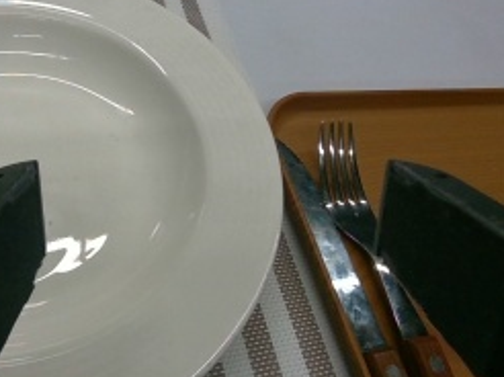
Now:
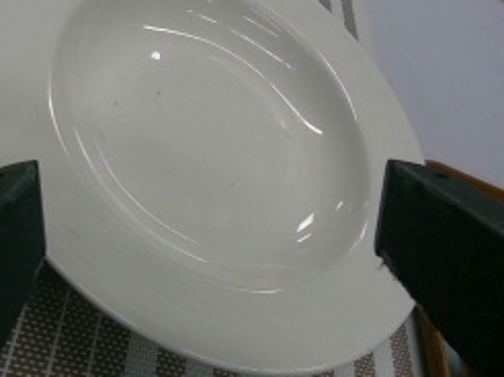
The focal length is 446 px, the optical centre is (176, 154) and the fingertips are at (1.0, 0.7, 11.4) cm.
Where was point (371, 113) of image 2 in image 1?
[193, 77]
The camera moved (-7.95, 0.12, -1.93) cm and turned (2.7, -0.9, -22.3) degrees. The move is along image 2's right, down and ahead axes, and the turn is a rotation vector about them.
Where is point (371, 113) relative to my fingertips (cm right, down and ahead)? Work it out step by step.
In image 1: (193, 77)
Lens distortion: small
Corrected for the turn = (193, 77) rotated by (-2.7, 0.9, 22.3) degrees = (224, 111)
Parallax in x = 224 - 371 = -147 px
Pixels from centre = 224 - 176 = 48 px
Depth = (focal length * move right - pixels from centre * move ahead) / parallax = (446 * (-7.95) - 48 * (-1.93)) / (-147) = (-3545.7 - (-92.64)) / (-147) = -3453.06 / (-147) = 23.5 cm
Right of the camera = (x - centre x) * depth / focal length = (371 - 176) * 23.5 / 446 = 10.3 cm
Down from the camera = (y - centre y) * depth / focal length = (113 - 154) * 23.5 / 446 = -2.2 cm
Offset = (right, down, depth) - fingertips = (10.3, -2.2, 23.5) - (1.0, 0.7, 11.4) = (9.3, -2.9, 12.1) cm
Is that point where the fingertips would close? no
